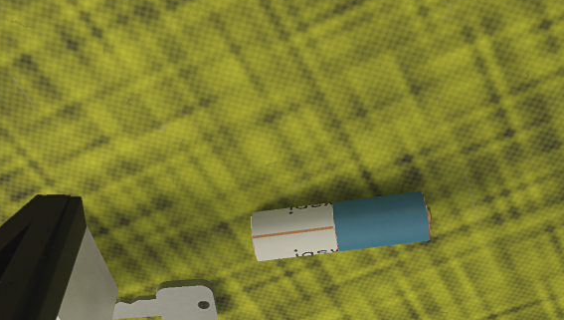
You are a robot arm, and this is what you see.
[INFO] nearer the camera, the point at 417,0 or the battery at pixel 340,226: the point at 417,0
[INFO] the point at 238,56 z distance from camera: 184 millimeters
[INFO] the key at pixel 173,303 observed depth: 237 millimeters
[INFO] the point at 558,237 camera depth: 226 millimeters
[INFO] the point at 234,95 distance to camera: 191 millimeters
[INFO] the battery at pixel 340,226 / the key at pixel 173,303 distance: 67 millimeters
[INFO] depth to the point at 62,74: 186 millimeters
